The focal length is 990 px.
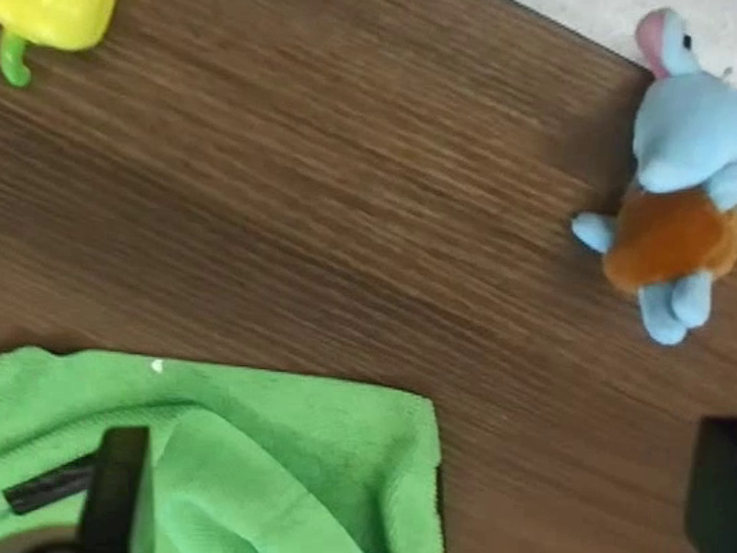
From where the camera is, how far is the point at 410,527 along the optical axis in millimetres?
397

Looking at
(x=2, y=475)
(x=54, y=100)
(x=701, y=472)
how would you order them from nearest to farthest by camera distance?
(x=701, y=472) → (x=54, y=100) → (x=2, y=475)

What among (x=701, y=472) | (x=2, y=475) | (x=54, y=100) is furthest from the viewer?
(x=2, y=475)

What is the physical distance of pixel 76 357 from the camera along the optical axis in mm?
378

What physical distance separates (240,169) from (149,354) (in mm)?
82

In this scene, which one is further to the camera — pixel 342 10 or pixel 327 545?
pixel 327 545

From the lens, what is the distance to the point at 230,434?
0.386m

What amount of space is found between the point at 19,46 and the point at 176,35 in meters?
0.055

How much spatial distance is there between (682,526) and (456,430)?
108mm

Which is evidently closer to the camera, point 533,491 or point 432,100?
point 432,100

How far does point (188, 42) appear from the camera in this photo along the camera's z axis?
1.152 ft

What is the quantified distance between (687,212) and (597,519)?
0.462 feet

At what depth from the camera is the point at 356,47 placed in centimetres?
35.7

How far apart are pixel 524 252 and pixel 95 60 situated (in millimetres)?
172

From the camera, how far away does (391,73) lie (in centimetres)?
36.1

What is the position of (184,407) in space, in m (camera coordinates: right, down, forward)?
(-0.073, 0.052, 0.383)

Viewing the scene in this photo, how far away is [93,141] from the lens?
357 mm

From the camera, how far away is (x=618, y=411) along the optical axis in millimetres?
408

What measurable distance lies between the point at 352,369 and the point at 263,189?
0.080 meters

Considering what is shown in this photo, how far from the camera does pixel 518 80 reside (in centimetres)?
36.6

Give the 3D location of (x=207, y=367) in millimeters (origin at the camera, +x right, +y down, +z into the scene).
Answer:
(-64, 36, 385)

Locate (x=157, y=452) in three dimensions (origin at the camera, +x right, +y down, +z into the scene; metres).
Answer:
(-0.082, 0.068, 0.375)

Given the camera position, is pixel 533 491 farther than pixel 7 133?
Yes
